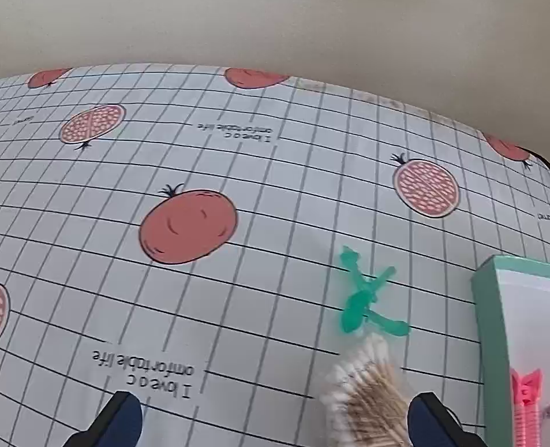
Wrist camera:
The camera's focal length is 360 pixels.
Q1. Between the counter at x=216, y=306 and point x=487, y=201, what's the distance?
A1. About 257 millimeters.

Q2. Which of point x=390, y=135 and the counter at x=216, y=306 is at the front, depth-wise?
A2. It looks like the counter at x=216, y=306 is nearer.

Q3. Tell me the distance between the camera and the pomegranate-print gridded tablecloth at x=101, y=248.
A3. Estimated at 234 millimeters.

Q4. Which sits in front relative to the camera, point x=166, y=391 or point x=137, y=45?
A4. Looks like point x=166, y=391.

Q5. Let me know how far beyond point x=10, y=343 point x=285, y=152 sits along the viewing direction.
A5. Approximately 112 millimeters.

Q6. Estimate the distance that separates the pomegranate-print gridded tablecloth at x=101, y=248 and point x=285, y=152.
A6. approx 166 millimeters

